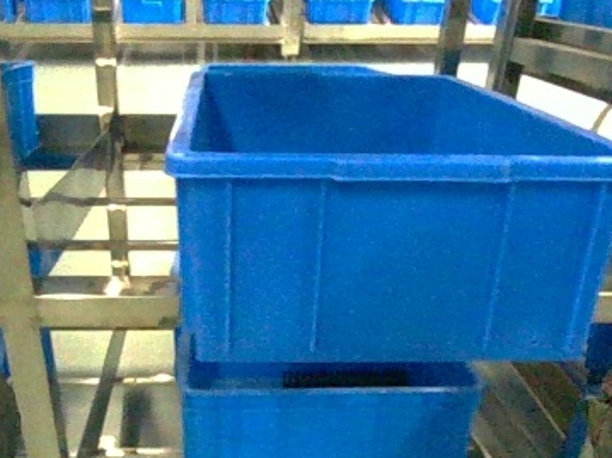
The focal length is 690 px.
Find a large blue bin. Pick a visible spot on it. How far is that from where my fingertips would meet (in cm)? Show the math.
Where the fingertips would meet: at (310, 406), depth ≈ 10.0 cm
Large blue bin: at (268, 426), depth ≈ 96.9 cm
Forward = object depth - fingertip depth = 96.9 - 10.0 = 86.9 cm
Right of the fingertips ≈ 1.7 cm
Down from the fingertips ≈ 22.5 cm
Distance = √(forward² + right² + down²) = √(86.9² + 1.7² + 22.5²) = 89.8 cm
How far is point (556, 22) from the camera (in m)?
1.17
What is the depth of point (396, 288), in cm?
53.2
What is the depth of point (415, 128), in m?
0.93
